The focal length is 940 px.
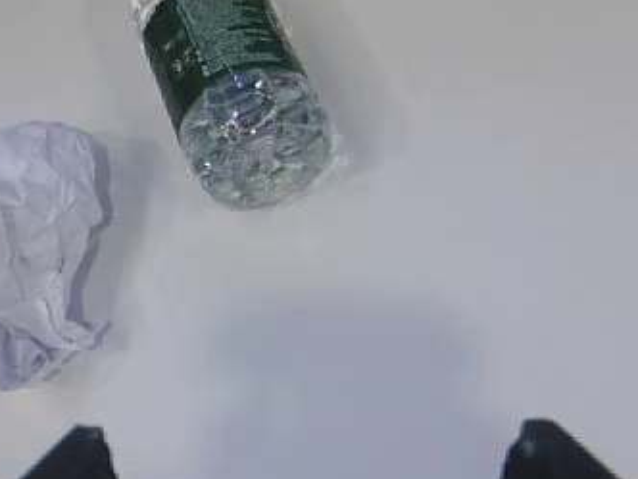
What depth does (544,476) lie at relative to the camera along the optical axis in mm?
99

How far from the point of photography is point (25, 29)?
476mm

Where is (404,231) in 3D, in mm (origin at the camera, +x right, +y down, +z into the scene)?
(35, -3, 388)

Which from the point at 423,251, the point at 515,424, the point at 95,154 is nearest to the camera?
the point at 515,424

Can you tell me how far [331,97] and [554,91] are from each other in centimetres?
9.7

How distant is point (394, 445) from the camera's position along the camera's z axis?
34.9cm

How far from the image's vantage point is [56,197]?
0.371m

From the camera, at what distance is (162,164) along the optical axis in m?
0.425

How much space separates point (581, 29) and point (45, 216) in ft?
0.792

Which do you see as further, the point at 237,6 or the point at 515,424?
the point at 237,6

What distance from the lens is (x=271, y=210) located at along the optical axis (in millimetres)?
404

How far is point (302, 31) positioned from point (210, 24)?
0.076m

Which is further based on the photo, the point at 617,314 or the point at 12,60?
the point at 12,60

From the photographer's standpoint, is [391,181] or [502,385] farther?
[391,181]

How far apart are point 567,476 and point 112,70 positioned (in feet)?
1.284

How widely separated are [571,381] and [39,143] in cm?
22.8

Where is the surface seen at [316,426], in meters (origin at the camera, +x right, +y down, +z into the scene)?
(-0.001, 0.071, 0.358)

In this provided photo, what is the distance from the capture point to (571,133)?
1.294 ft

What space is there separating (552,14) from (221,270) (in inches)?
7.30

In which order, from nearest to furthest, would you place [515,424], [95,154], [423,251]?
1. [515,424]
2. [423,251]
3. [95,154]

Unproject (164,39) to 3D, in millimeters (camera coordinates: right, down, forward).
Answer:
(-63, -82, 388)

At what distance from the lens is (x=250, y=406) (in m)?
0.366

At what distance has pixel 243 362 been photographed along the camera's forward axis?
1.230 ft
